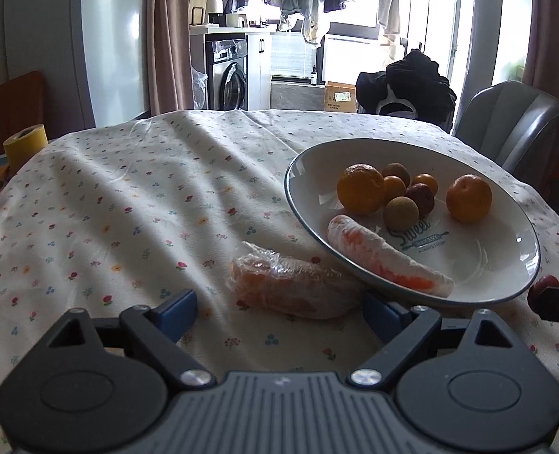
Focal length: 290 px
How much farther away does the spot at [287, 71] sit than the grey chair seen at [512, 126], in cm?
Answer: 180.1 cm
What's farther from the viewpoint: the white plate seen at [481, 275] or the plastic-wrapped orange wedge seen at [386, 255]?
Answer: the white plate
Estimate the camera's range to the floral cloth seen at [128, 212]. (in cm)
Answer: 20.5 cm
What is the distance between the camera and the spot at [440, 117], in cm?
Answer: 99.0 cm
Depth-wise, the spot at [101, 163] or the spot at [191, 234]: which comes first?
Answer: the spot at [191, 234]
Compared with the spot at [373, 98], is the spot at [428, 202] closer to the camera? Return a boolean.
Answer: true
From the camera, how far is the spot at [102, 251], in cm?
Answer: 18.2 cm
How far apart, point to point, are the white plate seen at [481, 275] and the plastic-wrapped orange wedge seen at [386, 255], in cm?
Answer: 9.3 cm
